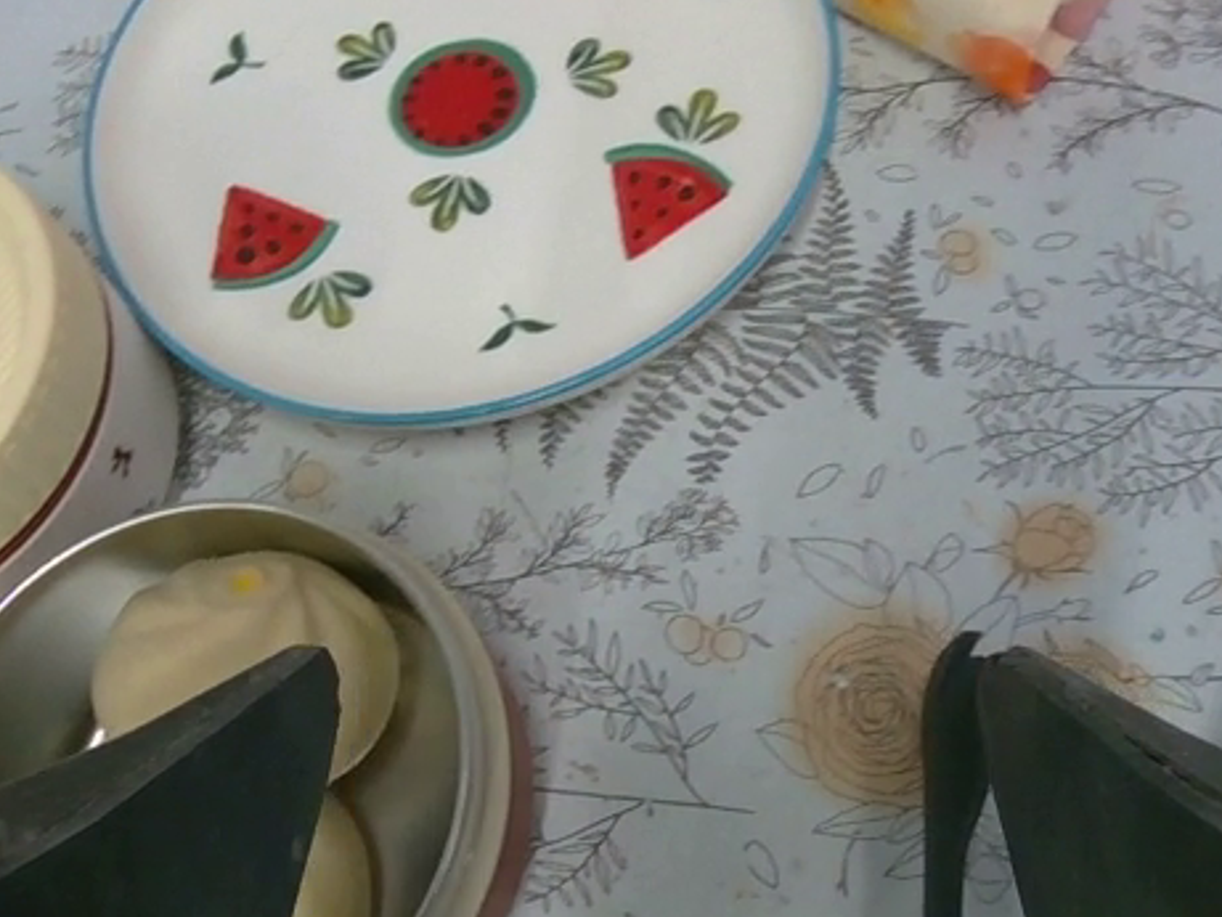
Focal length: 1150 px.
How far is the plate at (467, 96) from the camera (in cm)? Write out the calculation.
Real size ~ 19.9 cm
Opposite edges: (86, 156), (820, 156)
Size in pixels = 820 - 86 = 734 px
Depth = focal length * real size / size in pixels = 1150 * 19.9 / 734 = 31.2 cm
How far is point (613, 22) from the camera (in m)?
0.323
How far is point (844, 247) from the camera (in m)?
0.300
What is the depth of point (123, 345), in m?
0.266
